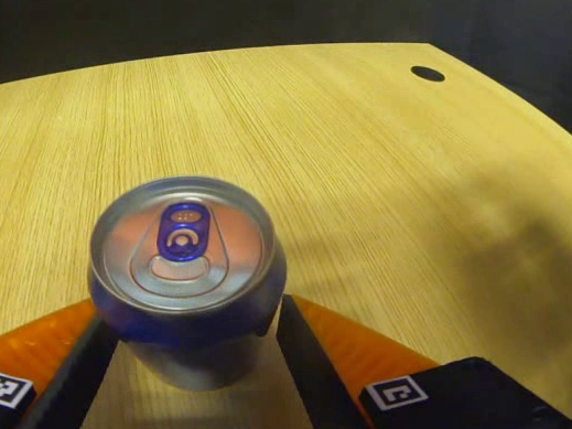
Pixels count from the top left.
**Question:** What depth would a depth sensor at the camera report for the upright pop can at column 186, row 261? Tell me briefly.
**Answer:** Depth: 9.8 cm.

**Question:** Which has more distance from the camera: the spot at column 54, row 255 or the spot at column 427, row 75? Tell me briefly.
**Answer:** That's the spot at column 427, row 75.

**Question:** How much distance separates the camera from the spot at column 67, row 378? Tell me briefly.
**Answer:** Depth: 8.1 cm.

**Question:** I want to know how far the spot at column 442, row 104 is from the camera. Tell me briefly.
**Answer:** Somewhere near 42.2 cm.

**Question:** What's the distance to the spot at column 299, row 163 from the camera position? Tell me briefly.
**Answer:** It's roughly 30.8 cm from the lens.

